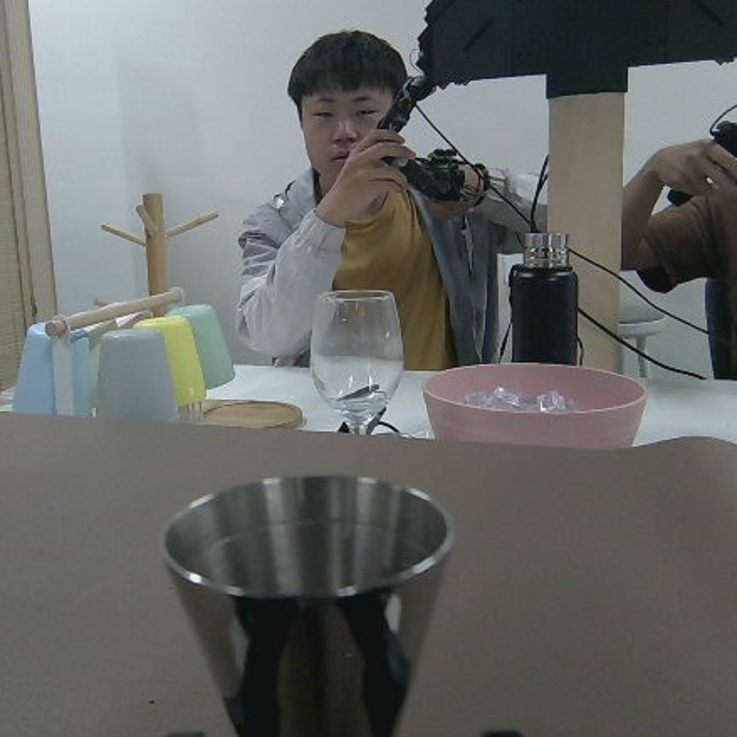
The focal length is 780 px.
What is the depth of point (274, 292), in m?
1.241
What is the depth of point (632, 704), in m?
0.257
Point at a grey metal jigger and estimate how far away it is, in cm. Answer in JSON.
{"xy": [306, 576], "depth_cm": 14.7}
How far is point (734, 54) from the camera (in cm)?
95.7
